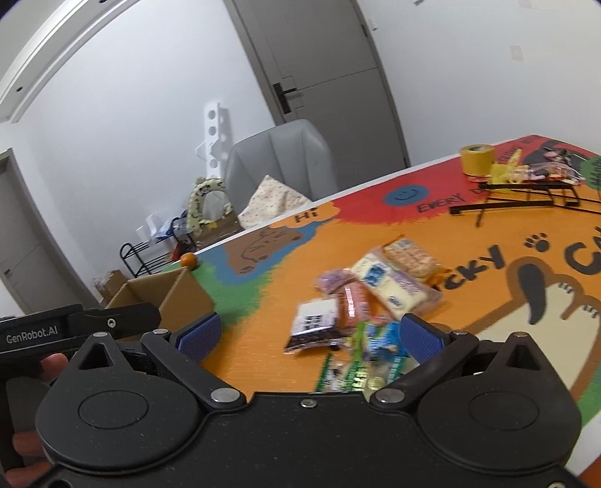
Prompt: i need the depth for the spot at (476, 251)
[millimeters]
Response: about 336 mm

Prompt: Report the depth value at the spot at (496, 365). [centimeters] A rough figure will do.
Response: about 6 cm

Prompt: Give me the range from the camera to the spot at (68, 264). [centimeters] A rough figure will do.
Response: about 203 cm

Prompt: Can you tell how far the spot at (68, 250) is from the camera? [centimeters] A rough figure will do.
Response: about 207 cm

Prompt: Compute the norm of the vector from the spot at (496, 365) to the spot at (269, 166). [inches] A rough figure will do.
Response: about 47 in

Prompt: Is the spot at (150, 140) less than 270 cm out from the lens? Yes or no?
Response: yes

